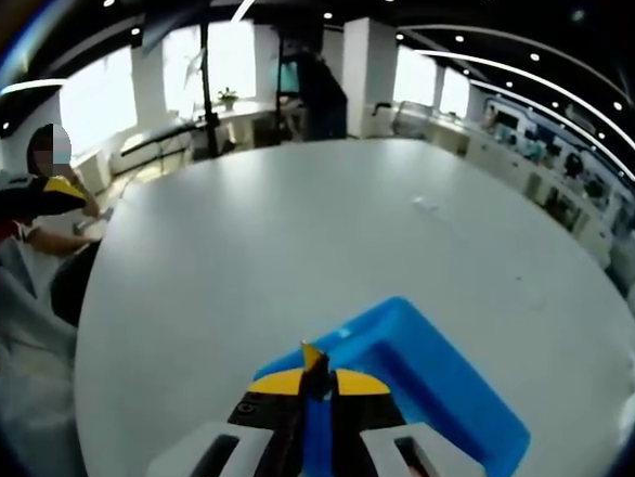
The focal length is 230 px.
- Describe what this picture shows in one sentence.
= A gripper with black and yellow tips is over a blue tray on a big white table, in a bright room with windows, ceiling lights and people in the background.
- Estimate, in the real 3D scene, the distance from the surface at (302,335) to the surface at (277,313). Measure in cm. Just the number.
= 3.4
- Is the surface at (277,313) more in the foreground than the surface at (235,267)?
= yep
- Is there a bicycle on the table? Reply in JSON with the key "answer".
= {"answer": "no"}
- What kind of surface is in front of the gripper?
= A large white tabletop
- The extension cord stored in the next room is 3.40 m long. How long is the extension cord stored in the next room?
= The extension cord is 3.40 m long.
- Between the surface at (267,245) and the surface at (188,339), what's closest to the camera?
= surface at (188,339)
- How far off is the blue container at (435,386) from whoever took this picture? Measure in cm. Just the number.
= 13.6
